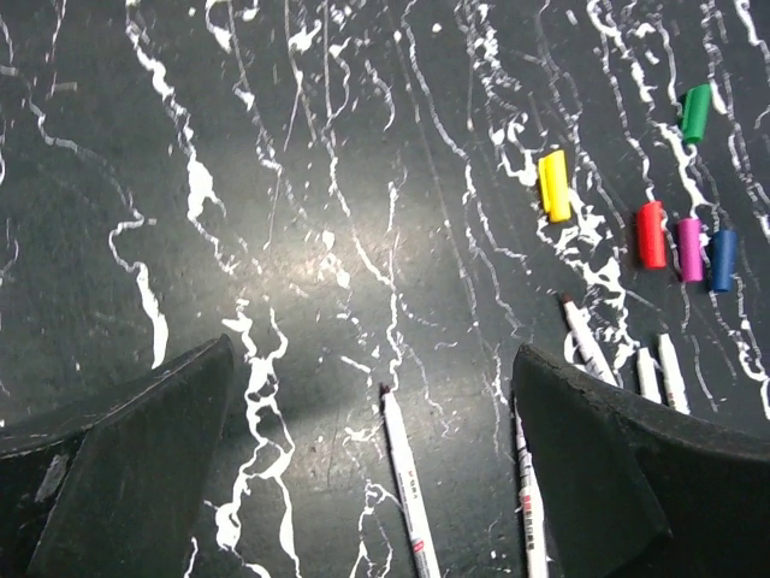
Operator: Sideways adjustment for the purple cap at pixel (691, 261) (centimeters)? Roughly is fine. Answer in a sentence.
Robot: Measured left/right from the fingertips, the purple cap at pixel (691, 261) sits 21cm right.
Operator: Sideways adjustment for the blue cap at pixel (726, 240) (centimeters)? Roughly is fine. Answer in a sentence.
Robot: Measured left/right from the fingertips, the blue cap at pixel (726, 240) sits 24cm right.
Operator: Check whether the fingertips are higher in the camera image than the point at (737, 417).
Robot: Yep.
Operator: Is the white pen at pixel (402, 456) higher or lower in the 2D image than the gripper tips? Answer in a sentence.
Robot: In the 2D image, the white pen at pixel (402, 456) appears lower than the gripper tips.
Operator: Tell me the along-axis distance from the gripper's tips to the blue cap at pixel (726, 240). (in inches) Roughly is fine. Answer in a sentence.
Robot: The along-axis distance from the fingertips to the blue cap at pixel (726, 240) works out to 6in.
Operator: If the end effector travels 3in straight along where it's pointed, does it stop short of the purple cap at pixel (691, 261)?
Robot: yep
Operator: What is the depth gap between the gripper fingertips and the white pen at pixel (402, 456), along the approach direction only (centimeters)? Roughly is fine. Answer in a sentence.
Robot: The along-axis distance from the fingertips to the white pen at pixel (402, 456) works out to 1cm.
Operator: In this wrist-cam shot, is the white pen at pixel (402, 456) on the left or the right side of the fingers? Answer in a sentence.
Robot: In the photo, the white pen at pixel (402, 456) is found to the right of the gripper.
